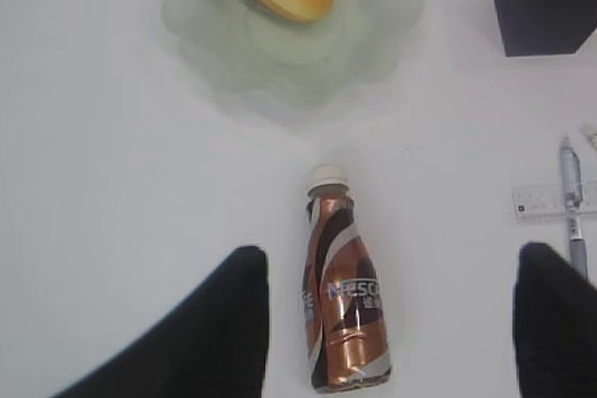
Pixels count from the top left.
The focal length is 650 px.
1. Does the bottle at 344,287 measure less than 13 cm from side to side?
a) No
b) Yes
b
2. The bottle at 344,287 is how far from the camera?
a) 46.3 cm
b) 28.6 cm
a
